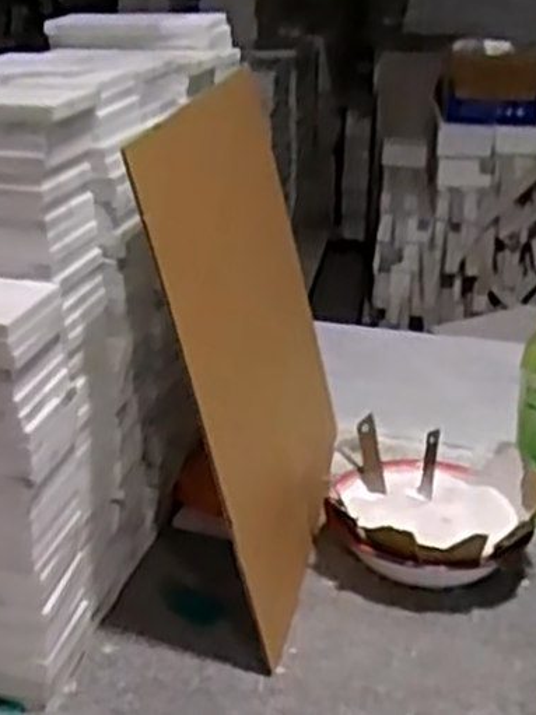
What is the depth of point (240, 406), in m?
0.857
